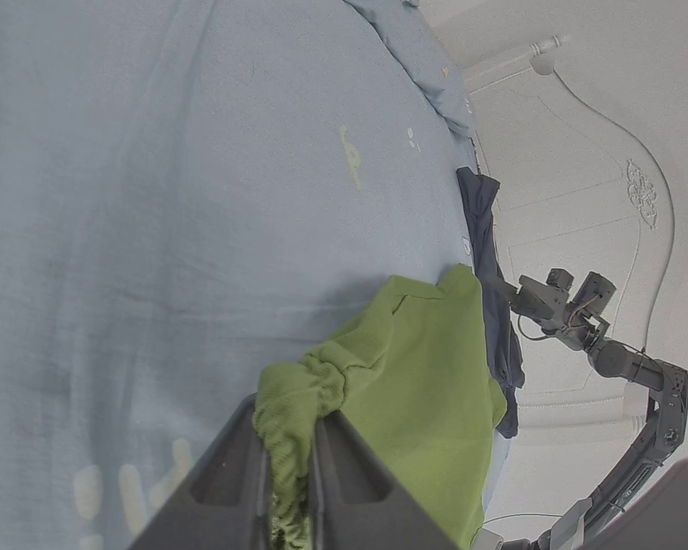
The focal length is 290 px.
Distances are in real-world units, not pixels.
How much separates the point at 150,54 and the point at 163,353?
122 mm

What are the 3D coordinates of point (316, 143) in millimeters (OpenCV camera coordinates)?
(-16, -85, 174)

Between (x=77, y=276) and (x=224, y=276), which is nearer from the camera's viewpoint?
(x=77, y=276)

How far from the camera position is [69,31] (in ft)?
0.17

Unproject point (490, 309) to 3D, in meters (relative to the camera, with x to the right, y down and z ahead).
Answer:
(0.285, 0.068, 0.544)

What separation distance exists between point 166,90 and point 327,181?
10.9 cm

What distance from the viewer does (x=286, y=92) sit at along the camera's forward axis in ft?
0.51

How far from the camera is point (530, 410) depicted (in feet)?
2.81

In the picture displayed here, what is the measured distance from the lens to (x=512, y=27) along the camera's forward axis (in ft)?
3.31

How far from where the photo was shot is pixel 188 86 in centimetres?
9.9

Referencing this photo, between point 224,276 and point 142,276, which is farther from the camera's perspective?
point 224,276

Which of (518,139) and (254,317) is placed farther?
(518,139)

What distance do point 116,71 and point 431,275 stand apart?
0.31 meters

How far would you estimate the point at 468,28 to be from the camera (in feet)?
3.82

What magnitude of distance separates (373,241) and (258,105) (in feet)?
0.40

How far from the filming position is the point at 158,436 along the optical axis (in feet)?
0.24

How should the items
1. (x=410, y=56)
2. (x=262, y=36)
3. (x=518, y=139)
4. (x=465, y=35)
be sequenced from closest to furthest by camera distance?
1. (x=262, y=36)
2. (x=410, y=56)
3. (x=518, y=139)
4. (x=465, y=35)

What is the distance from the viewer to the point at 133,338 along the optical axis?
72 millimetres

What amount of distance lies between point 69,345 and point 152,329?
0.086ft

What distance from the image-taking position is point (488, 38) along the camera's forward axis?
109.4cm

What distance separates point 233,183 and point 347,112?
15.5cm

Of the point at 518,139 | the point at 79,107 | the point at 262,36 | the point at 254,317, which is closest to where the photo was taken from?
the point at 79,107

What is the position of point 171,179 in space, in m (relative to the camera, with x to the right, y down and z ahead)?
(-0.062, -0.035, 0.089)
